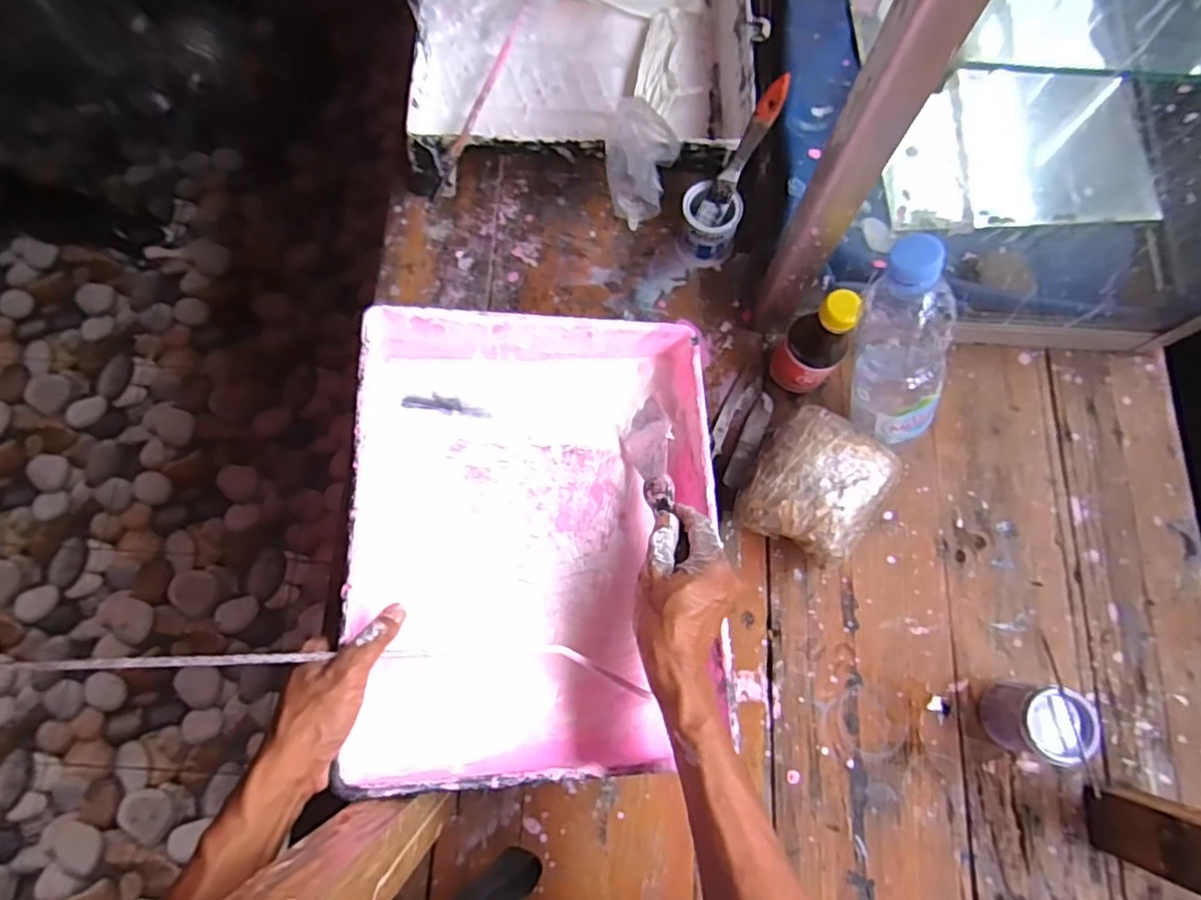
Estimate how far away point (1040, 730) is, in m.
0.484
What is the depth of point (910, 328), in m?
0.456
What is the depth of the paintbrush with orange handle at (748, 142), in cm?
58.5
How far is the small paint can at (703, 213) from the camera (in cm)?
63.1
